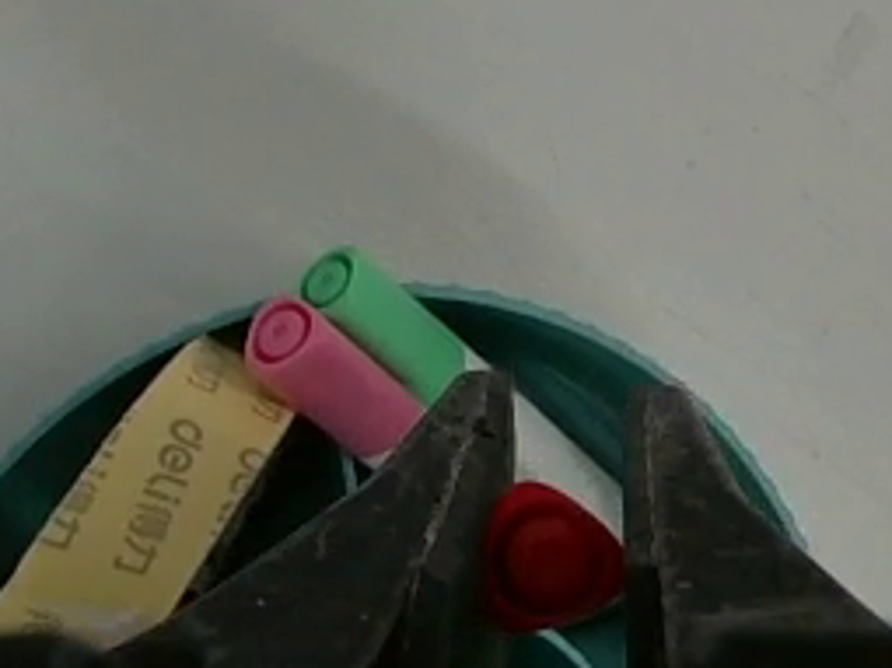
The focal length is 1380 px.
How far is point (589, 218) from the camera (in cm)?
31.8
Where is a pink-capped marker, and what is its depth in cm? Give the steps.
Pixel: (292, 344)
Opposite edges: (299, 410), (356, 344)
Span in pixels = sqrt((356 - 299)^2 + (410 - 344)^2) = 87 px
True span: about 1.2 cm
Depth = focal length * true span / span in pixels = 1380 * 1.2 / 87 = 19.0 cm
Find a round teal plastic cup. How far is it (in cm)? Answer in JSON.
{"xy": [582, 337], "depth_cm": 21.7}
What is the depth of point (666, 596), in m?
0.087
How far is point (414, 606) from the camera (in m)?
0.085
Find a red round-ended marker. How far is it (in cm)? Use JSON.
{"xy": [554, 550], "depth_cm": 11.9}
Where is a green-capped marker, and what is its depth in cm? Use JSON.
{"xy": [344, 281], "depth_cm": 19.1}
